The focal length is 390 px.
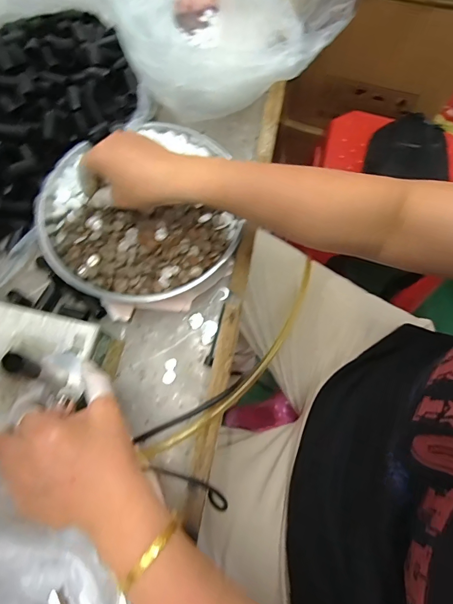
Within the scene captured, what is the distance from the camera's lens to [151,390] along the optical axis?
406 millimetres

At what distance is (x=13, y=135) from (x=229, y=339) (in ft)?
1.069

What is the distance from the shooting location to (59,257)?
1.371 ft

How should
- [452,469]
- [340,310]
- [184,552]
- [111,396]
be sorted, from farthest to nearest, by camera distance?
[340,310] > [111,396] > [184,552] > [452,469]

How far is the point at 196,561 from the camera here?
0.292 meters

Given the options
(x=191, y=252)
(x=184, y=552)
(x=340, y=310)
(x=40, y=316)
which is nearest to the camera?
(x=184, y=552)

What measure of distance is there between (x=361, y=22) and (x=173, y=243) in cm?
57.8

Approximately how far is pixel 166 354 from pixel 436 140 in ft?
2.024

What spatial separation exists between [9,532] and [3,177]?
335 mm

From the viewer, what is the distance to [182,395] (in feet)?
1.335

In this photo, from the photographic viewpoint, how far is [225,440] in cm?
53.2

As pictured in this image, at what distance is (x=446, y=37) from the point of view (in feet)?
2.130

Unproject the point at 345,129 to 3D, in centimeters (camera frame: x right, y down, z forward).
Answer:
(23.2, -34.0, 72.7)

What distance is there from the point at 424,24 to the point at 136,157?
62.5 centimetres

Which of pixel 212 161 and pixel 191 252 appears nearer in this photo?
pixel 212 161

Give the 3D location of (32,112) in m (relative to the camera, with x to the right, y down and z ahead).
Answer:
(-0.218, -0.214, 0.411)

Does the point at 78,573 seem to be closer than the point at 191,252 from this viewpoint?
Yes

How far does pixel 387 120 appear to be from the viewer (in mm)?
729

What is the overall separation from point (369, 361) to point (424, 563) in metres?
0.224

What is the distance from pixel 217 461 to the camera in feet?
1.624

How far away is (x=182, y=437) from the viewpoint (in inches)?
14.68

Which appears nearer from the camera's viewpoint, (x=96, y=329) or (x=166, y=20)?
(x=96, y=329)

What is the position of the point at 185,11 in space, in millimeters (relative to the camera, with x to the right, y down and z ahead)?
(-63, -446, 549)
